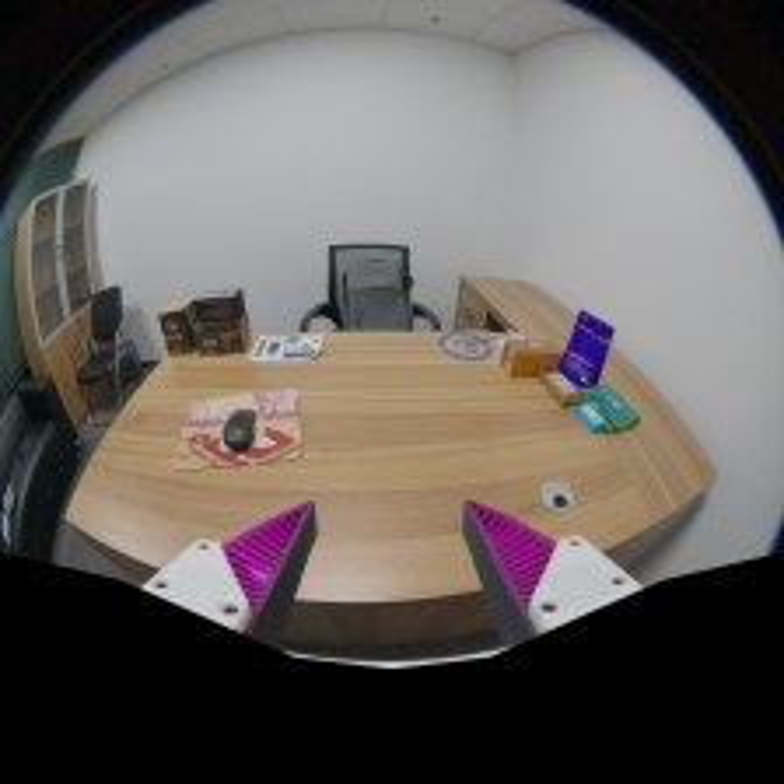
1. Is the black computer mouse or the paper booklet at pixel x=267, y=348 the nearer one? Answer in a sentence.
Comparing the black computer mouse and the paper booklet at pixel x=267, y=348, the smaller distance from the camera belongs to the black computer mouse.
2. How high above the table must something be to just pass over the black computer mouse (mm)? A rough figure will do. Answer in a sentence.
Measured up from the table, the highest point of the black computer mouse is at 30 millimetres.
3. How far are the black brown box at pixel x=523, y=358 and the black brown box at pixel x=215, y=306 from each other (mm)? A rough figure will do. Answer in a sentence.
The real-world distance between the black brown box at pixel x=523, y=358 and the black brown box at pixel x=215, y=306 is approximately 811 millimetres.
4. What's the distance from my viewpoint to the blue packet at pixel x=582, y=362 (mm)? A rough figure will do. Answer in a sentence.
From the lens, the blue packet at pixel x=582, y=362 is about 703 millimetres away.
